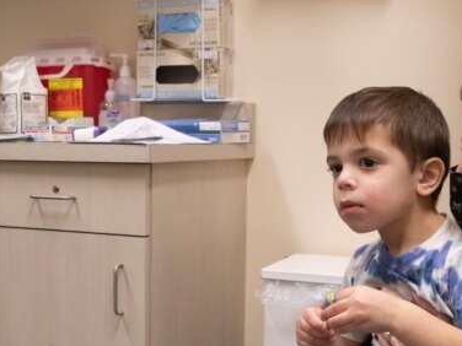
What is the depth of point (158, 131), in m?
1.824
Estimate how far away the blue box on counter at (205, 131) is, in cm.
201.4
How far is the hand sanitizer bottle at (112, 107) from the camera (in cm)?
223.4
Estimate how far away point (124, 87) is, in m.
2.234
